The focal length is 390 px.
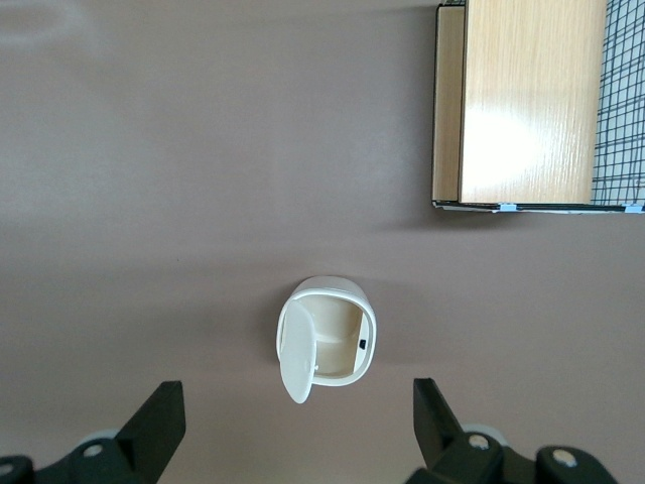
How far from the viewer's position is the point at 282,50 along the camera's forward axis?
61.7 centimetres

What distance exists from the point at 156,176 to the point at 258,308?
0.28 metres

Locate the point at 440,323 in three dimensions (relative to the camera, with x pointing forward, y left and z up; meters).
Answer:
(0.652, -0.191, -0.135)

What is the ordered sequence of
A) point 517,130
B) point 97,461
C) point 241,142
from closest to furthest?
1. point 97,461
2. point 517,130
3. point 241,142

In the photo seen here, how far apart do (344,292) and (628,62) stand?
42.9 cm

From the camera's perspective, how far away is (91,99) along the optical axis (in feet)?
2.09

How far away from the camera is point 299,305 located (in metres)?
0.52

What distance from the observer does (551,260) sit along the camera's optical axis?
2.079 feet

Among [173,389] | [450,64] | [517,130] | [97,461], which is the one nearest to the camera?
[97,461]

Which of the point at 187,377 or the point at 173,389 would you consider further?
the point at 187,377

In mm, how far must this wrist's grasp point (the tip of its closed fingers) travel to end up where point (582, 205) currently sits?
419

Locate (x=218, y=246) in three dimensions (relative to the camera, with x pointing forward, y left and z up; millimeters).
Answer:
(655, 183, -6)

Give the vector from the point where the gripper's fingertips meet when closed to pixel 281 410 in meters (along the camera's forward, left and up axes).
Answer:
(0.525, 0.070, -0.242)

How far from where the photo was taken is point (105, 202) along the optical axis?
2.147 ft

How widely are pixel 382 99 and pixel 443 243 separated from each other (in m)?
0.25

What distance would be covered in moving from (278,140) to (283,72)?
0.11 m

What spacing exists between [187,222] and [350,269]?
28.4 cm

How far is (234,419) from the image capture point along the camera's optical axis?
2.249 ft

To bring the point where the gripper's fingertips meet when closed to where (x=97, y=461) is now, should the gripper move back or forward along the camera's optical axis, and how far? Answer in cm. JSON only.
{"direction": "back", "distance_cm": 6.5}

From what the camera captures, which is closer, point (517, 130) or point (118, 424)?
point (517, 130)

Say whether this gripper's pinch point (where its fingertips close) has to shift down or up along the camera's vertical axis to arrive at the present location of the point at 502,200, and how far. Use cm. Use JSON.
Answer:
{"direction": "up", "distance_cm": 10.5}

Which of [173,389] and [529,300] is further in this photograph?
[529,300]

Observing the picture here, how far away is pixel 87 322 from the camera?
67.8 cm

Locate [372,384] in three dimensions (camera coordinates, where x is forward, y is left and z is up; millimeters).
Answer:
(668, -78, -245)

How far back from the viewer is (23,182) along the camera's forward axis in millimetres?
656

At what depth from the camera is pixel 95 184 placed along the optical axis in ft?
2.14

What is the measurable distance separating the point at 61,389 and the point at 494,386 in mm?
765
